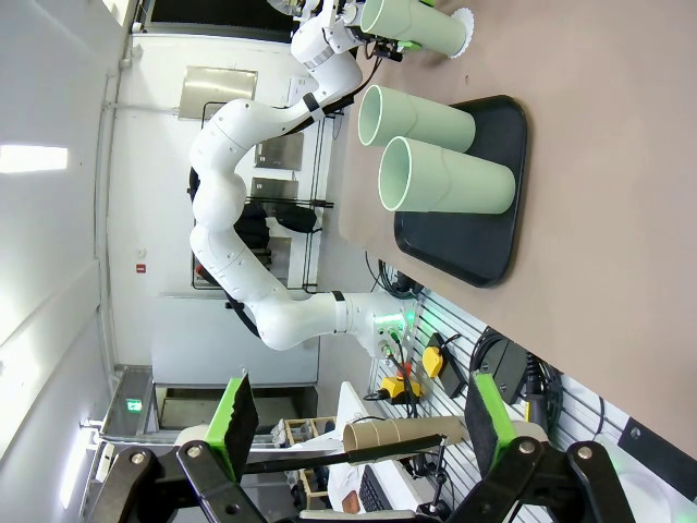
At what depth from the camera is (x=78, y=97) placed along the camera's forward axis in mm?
2832

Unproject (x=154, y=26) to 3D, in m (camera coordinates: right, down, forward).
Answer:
(-2.333, -2.953, 3.663)

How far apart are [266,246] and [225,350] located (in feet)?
4.12

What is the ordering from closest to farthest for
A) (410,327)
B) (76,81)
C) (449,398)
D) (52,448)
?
(449,398)
(410,327)
(52,448)
(76,81)

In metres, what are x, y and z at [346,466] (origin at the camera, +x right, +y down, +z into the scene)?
(-0.009, 0.664, 1.257)

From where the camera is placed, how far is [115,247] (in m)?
4.06

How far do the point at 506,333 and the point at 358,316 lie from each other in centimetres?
55.7

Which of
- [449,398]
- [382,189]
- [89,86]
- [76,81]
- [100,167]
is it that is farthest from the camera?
[100,167]

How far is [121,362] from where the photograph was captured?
4.38m

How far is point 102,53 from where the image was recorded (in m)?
3.08

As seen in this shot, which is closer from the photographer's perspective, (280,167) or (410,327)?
(410,327)

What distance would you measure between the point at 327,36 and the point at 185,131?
12.790 ft

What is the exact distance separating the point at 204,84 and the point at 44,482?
13.930ft

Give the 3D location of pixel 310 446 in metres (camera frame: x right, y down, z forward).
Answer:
(-0.107, 0.476, 1.024)

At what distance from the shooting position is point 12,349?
2.02 metres

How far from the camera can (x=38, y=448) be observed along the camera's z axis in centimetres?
226.2

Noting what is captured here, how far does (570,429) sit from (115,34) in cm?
494.1

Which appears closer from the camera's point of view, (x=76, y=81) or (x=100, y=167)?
(x=76, y=81)

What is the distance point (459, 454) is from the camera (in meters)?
0.79

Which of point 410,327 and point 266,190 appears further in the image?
point 266,190

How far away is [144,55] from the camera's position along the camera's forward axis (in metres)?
3.60

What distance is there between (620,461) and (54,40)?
150.53 inches

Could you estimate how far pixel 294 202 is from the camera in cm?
431.7
